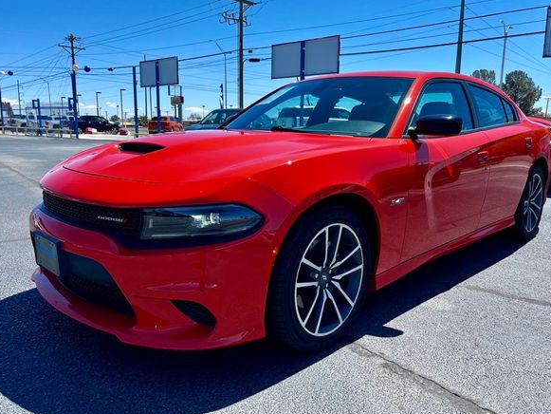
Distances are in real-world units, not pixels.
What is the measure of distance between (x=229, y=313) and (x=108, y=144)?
5.35 feet

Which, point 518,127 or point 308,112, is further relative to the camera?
point 518,127

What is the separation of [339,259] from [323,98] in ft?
4.89

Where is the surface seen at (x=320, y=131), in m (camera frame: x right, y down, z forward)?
(0.30, -0.51, 3.18)

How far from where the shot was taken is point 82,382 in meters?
2.23

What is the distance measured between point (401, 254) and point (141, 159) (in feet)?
5.39

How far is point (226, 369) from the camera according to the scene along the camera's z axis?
93.4 inches

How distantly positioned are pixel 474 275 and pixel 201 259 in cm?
269

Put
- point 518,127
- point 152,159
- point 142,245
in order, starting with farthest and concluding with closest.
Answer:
point 518,127 > point 152,159 > point 142,245

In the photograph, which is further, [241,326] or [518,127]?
[518,127]

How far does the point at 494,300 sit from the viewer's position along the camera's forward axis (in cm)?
330

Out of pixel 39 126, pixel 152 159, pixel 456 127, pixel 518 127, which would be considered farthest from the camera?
pixel 39 126

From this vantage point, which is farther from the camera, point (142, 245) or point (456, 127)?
point (456, 127)

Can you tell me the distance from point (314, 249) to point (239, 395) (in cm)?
80

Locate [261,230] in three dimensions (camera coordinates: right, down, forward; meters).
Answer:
(-0.06, 0.10, 2.08)

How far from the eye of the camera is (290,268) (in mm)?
2233

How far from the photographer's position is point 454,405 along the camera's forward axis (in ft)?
6.82

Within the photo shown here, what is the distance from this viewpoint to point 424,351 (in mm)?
2554

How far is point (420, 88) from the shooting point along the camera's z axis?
3.26m

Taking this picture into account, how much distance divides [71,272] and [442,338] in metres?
2.06

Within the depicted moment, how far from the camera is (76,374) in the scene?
2288mm

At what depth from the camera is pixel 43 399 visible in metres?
2.09

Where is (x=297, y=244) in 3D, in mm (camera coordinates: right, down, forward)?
(105, 180, 2248)
